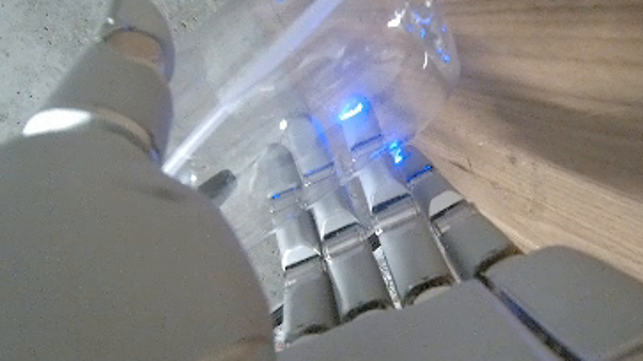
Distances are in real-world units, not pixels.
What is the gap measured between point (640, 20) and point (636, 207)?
0.243 feet

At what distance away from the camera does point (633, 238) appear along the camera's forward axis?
16.0cm

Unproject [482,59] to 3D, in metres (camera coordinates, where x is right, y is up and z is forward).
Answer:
(0.080, 0.054, 0.193)

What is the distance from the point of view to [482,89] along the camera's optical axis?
207mm

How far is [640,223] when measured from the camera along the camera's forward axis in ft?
0.500

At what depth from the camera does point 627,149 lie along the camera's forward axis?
0.138 m

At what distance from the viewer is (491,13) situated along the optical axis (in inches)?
6.64

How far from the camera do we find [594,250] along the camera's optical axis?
19.1 cm

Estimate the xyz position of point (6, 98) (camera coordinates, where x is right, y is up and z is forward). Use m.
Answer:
(-0.530, 0.124, 0.739)

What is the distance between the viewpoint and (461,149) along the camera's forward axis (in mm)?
273

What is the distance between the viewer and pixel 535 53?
15.7 cm

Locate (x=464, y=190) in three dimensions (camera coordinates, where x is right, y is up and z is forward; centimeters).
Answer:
(11.6, -0.8, 30.9)

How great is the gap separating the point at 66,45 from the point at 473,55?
29.89 inches

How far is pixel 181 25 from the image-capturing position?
78.4 centimetres
